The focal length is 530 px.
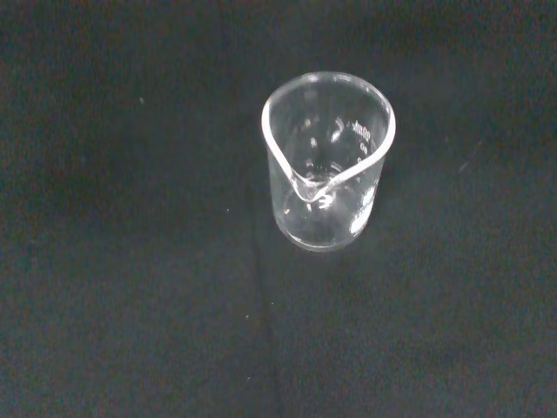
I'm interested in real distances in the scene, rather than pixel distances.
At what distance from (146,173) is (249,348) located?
0.118 m

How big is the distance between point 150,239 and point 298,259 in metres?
0.079

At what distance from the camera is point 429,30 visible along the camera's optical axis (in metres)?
0.352

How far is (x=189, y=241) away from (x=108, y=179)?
6.3cm

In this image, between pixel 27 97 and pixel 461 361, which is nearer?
pixel 461 361

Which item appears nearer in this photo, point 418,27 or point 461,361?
point 461,361

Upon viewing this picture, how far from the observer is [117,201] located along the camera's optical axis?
0.967ft

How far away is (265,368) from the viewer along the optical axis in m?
0.248

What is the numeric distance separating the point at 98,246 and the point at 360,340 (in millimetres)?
143

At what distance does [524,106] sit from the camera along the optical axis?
32.0 centimetres

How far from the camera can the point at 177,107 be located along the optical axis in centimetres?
32.6

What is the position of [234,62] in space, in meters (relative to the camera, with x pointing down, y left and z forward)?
(-0.095, 0.030, 0.343)

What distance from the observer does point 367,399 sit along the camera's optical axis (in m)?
0.240

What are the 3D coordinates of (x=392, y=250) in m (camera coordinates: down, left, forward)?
(0.021, -0.058, 0.276)

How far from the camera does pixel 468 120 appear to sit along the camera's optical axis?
1.036 feet

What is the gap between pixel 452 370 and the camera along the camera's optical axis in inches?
9.69

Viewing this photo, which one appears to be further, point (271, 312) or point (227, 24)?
point (227, 24)

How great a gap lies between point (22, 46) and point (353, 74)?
21.8 cm

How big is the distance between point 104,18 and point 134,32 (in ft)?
0.086

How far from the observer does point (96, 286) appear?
0.270m

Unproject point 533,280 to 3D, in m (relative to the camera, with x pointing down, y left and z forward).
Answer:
(0.035, -0.125, 0.267)
